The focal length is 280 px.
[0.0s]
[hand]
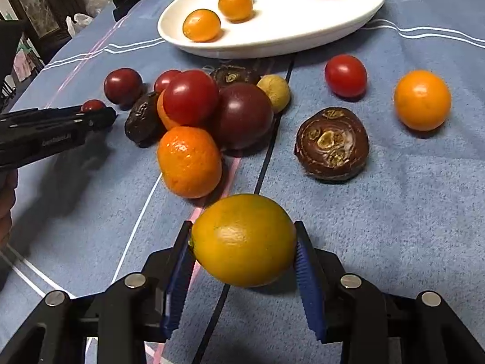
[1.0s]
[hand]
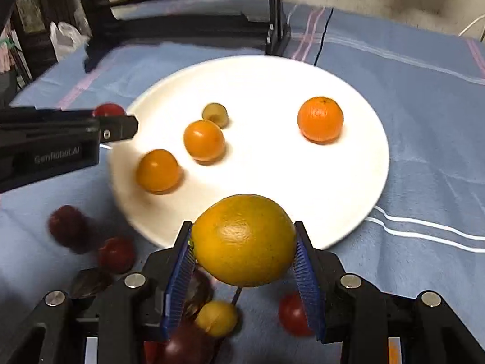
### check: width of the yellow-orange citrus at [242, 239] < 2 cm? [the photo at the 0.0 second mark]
nope

